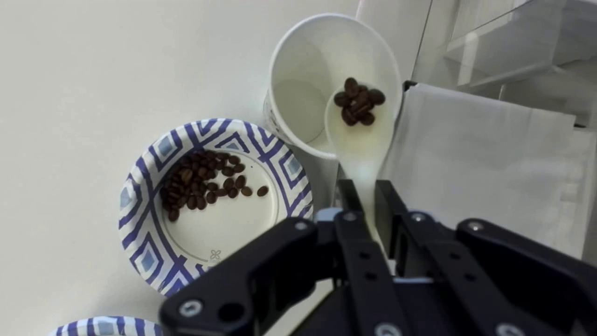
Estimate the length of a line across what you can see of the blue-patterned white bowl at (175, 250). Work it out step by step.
Physical span ≈ 14.3 cm
Edge pixels: (121, 240), (288, 148)
Span in pixels = √((288 - 121)² + (240 - 148)²) = 191 px
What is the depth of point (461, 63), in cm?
36.5
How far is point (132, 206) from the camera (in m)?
0.252
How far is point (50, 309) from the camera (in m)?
0.271
